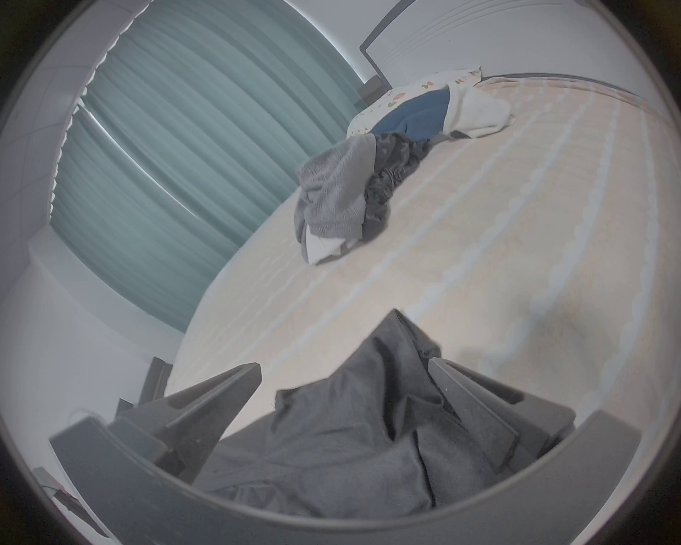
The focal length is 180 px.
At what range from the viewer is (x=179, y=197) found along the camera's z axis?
1.16 m

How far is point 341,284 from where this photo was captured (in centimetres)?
25.4

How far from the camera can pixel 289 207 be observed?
857mm

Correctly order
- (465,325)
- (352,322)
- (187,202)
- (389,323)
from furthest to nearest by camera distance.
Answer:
(187,202), (352,322), (389,323), (465,325)

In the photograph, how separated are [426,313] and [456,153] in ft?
0.98

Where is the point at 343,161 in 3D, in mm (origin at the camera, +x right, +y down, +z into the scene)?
(6, -166, 250)

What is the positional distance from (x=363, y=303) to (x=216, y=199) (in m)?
1.62

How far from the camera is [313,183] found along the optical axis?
27.9cm

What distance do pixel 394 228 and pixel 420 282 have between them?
10.3 centimetres

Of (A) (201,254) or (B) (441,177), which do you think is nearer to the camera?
(B) (441,177)

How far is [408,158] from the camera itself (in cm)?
29.9

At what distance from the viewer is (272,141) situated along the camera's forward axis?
3.772 ft

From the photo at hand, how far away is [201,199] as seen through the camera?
1.23 metres

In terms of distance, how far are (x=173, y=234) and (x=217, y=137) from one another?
36.71 inches

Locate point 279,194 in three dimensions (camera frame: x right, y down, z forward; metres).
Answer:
(-0.495, -0.634, 1.393)

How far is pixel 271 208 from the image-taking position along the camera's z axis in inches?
56.55

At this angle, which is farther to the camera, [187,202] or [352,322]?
[187,202]

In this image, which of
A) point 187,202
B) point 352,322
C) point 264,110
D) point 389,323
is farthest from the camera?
point 187,202

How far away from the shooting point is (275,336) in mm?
285

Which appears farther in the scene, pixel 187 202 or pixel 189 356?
pixel 187 202

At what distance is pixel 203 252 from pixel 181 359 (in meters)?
1.10

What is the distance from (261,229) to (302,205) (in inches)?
32.78

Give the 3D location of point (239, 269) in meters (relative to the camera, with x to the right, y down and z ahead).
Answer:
(-0.468, -0.017, 0.796)
